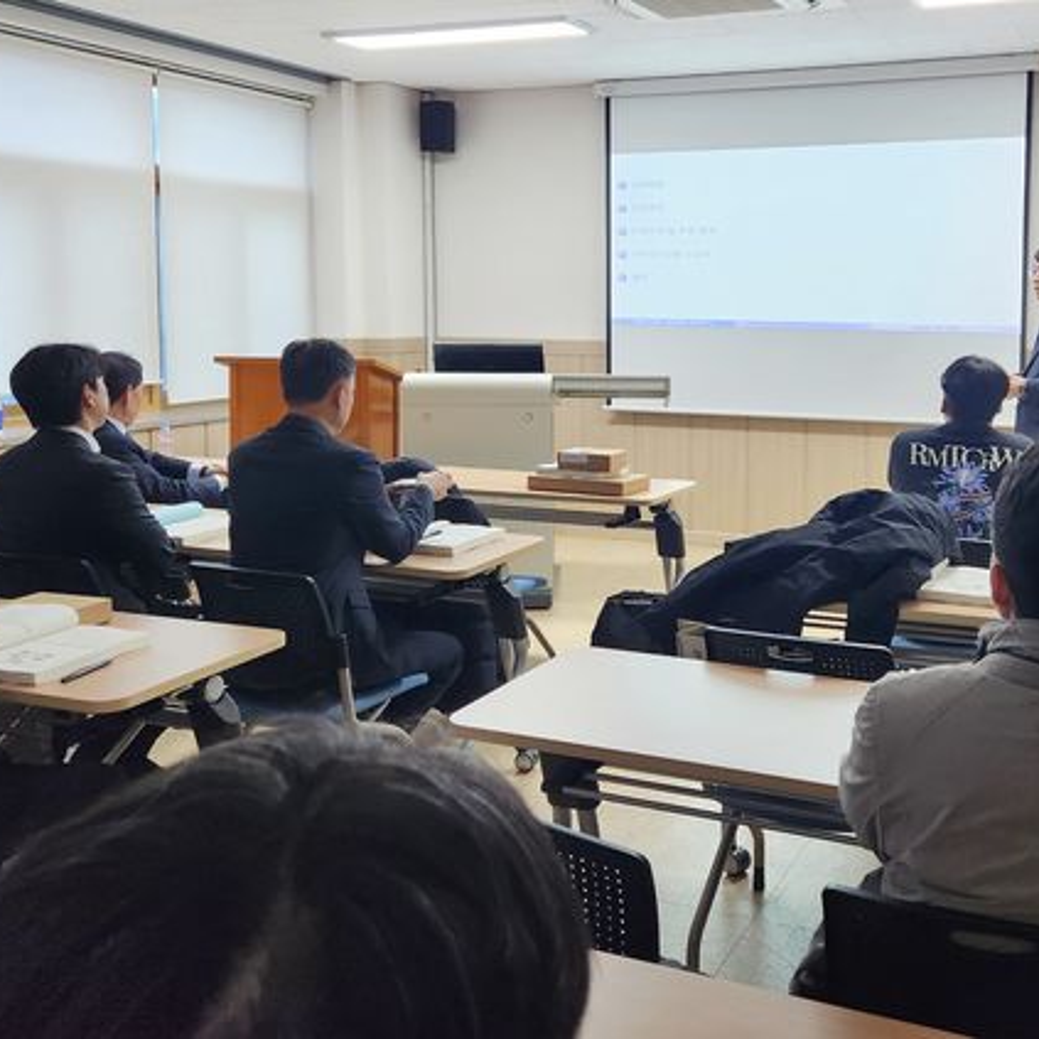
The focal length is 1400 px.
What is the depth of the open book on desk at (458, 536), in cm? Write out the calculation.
Endpoints: (415, 550), (502, 529)
Physical size ≈ 25.7 cm
Apparent size = sqrt((502 - 415)^2 + (550 - 529)^2) = 89 px
Distance = focal length * physical size / apparent size = 1400 * 25.7 / 89 = 404.3 cm
